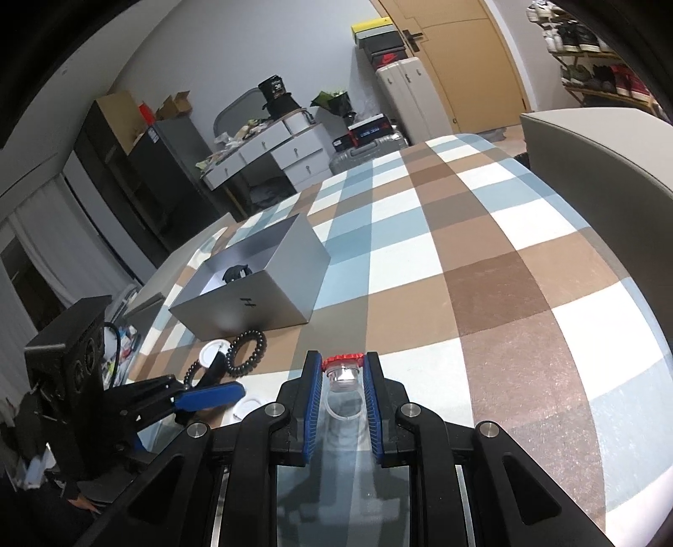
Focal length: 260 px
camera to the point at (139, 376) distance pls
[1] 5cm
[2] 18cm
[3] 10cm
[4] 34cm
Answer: 4
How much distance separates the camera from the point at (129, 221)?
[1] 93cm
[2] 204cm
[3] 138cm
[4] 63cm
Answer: 2
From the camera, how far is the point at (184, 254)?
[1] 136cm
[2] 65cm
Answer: 2
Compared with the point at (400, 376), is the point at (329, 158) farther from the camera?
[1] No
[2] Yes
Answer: 2
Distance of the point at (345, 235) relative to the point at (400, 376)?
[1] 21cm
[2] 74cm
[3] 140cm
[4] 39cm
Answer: 1
